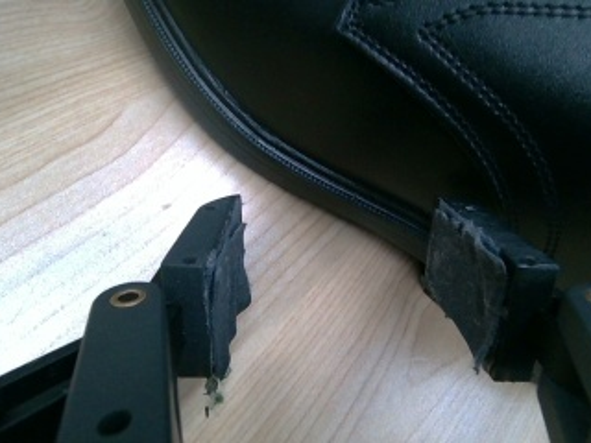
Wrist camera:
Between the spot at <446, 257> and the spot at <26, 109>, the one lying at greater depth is the spot at <26, 109>.
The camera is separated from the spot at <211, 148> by 14 cm.
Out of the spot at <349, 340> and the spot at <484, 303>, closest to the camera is the spot at <484, 303>.
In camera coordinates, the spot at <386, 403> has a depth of 13 cm.
